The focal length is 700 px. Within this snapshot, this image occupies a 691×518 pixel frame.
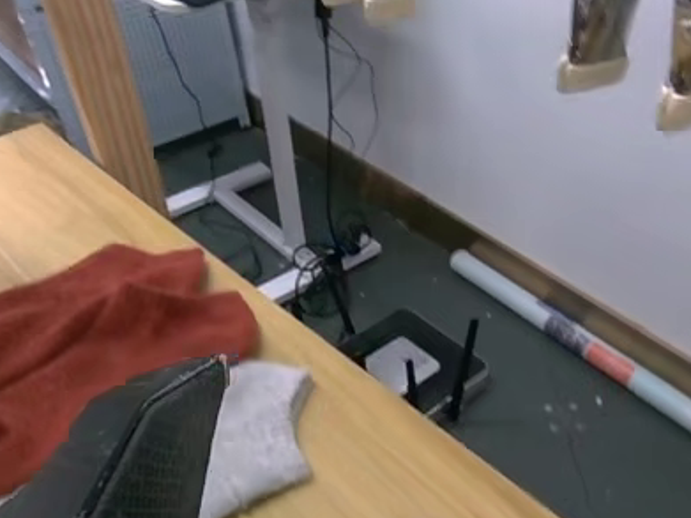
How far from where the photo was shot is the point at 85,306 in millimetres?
413

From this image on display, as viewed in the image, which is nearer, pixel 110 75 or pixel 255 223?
pixel 110 75

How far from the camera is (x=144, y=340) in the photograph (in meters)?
0.403

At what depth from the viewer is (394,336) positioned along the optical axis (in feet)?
4.169

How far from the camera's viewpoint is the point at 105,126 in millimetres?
573

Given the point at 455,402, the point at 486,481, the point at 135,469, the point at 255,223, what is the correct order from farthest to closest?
the point at 255,223
the point at 455,402
the point at 486,481
the point at 135,469

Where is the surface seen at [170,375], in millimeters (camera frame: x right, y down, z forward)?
(-23, 15, 92)

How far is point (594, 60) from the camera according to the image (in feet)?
0.749

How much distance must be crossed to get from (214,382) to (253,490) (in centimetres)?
24.5

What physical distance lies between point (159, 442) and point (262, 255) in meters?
1.491

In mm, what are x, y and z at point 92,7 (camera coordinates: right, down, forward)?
(-183, -183, 531)

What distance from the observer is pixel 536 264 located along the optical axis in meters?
1.367

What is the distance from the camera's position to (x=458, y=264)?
1.483 m

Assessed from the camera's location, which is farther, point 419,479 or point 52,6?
point 52,6

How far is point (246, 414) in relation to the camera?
0.364 meters

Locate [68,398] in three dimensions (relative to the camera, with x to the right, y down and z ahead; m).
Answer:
(-0.141, 0.072, 0.361)

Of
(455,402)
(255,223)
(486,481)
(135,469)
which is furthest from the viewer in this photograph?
(255,223)

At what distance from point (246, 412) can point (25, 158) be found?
0.375 m

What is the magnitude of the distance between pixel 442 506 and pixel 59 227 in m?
0.361

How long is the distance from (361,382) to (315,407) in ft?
0.098

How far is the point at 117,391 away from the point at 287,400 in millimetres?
290

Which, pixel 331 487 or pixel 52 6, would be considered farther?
pixel 52 6

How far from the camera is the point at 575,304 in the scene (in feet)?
4.342
